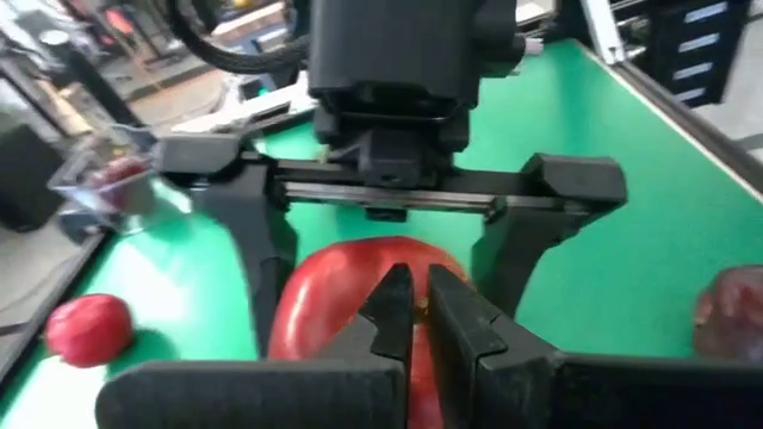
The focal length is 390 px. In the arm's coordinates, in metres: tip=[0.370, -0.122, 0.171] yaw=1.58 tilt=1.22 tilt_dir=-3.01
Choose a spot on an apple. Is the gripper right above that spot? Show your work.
Apple: at (347, 299)
Spot straight below the gripper: below the picture
Gap right in the picture ~ -0.026 m
Gap up in the picture ~ 0.007 m
Picture right, in the arm's axes = (cos(yaw), sin(yaw)) = (cos(1.58), sin(1.58)) = (-0.009, 1.000)
Picture up, in the arm's axes = (-sin(yaw), cos(yaw)) = (-1.000, -0.009)
Move = gap right * picture right + gap up * picture up = -0.026 * (-0.009, 1.000) + 0.007 * (-1.000, -0.009) = (-0.007, -0.026) m
Target = tip + move = (0.370, -0.122) + (-0.007, -0.026) = (0.363, -0.148) m
Distance to move = sqrt((-0.007)**2 + (-0.026)**2) = 0.027 m
Lined up (within 0.02 m)? 0.027 >= 0.02, so no
